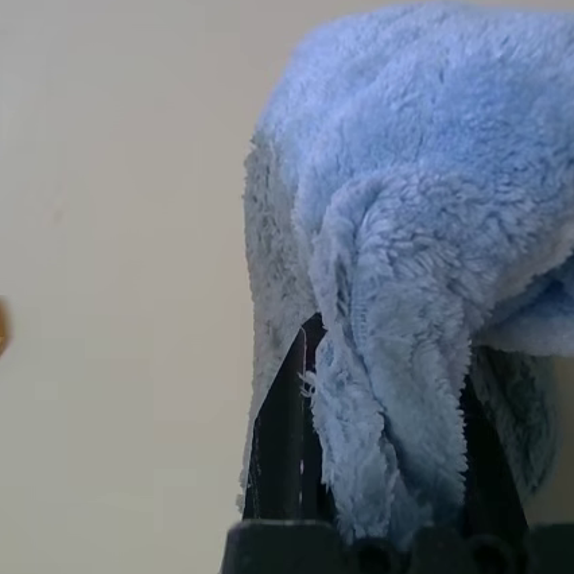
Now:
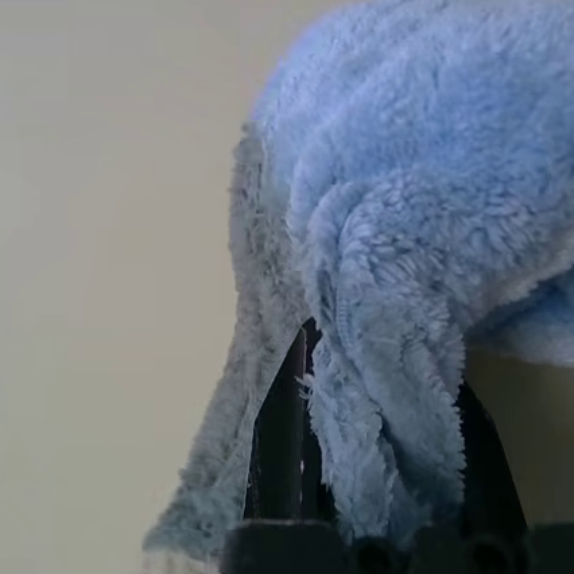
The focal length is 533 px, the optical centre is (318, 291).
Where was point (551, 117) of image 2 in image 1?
moved
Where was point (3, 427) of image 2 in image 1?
[110, 285]
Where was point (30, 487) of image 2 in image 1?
[145, 343]
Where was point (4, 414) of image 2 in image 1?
[112, 272]
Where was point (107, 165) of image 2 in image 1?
[237, 32]
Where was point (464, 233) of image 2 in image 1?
moved
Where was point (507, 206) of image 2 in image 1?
moved
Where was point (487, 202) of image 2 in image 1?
moved
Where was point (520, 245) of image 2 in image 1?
moved
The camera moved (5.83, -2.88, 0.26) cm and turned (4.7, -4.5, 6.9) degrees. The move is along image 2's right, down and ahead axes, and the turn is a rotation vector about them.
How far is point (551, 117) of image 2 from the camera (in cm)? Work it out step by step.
In image 1: it moved, so can't triangulate
Depth ≈ 8.7 cm
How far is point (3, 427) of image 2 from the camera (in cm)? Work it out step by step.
In image 1: (110, 285)
Lens distortion: small
With the camera's turn undone = (110, 285) rotated by (-4.7, 4.5, -6.9) degrees = (159, 350)
Shift in x = 159 - 3 = 156 px
Pixels from centre = 159 - 318 = -159 px
Depth = (focal length · move right - pixels from centre · move ahead) / shift = (533 · 5.83 - (-159) · 0.26) / 156 = (3107.39 - (-41.34)) / 156 = 3148.73 / 156 = 20.2 cm
